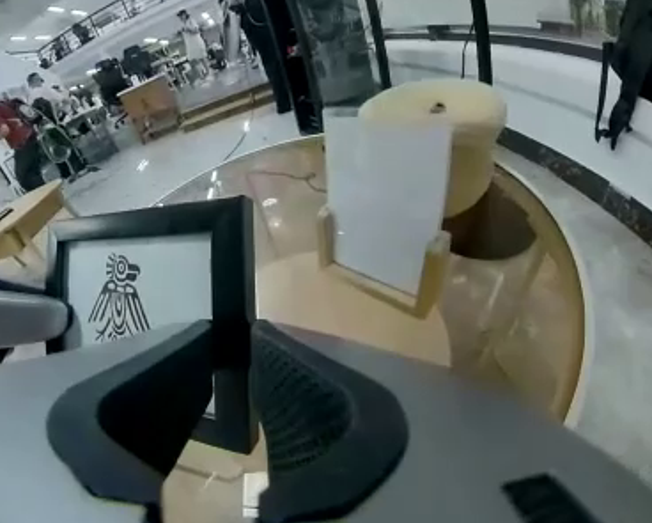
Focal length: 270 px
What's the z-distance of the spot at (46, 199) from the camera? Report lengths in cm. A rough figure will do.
Roughly 71 cm.

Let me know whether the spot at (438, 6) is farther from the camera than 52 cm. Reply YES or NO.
YES

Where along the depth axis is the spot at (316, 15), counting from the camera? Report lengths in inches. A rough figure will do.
The depth is 35 in.

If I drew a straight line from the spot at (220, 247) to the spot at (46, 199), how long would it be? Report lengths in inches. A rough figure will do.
Around 50 in, point to point.

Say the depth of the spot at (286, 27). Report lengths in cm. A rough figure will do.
Maybe 111 cm.

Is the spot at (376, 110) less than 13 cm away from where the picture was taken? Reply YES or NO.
NO

